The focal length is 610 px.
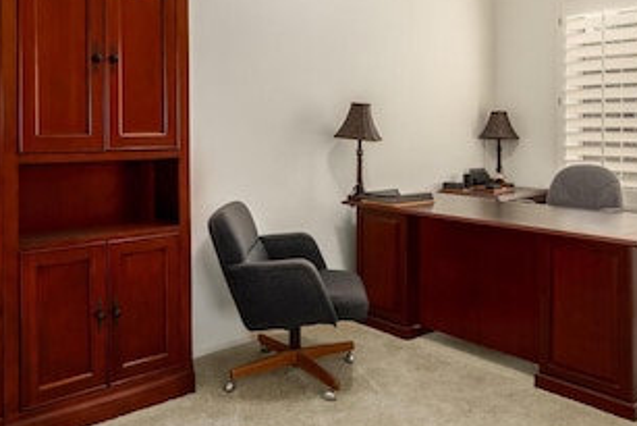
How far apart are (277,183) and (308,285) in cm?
117

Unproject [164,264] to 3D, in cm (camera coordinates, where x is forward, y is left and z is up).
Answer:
(303, 76, -25)

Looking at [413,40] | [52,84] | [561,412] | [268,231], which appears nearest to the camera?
[52,84]

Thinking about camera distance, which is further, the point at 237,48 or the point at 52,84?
the point at 237,48

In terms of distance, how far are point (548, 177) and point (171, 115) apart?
3692 millimetres

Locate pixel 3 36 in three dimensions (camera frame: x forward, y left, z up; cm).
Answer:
(238, 131, 73)

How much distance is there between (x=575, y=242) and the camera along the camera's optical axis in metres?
3.22

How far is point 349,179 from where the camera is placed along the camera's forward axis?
453cm

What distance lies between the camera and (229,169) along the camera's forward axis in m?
3.75

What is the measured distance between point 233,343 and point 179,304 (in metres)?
0.89

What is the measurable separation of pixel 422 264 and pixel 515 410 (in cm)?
112

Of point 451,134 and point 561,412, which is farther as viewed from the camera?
point 451,134

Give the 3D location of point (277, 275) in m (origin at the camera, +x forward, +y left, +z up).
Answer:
(3.02, 0.21, -0.29)

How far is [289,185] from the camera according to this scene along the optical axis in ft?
13.5

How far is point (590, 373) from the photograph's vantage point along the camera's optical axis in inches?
128

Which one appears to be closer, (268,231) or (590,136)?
(268,231)

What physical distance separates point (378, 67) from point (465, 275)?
1.74 meters

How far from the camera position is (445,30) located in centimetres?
522

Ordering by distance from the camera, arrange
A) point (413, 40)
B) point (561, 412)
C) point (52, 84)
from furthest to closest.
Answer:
1. point (413, 40)
2. point (561, 412)
3. point (52, 84)

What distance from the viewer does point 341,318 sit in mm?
3174

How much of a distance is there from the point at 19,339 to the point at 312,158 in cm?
225

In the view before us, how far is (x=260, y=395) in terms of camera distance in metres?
3.21

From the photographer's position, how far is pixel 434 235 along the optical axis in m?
3.96
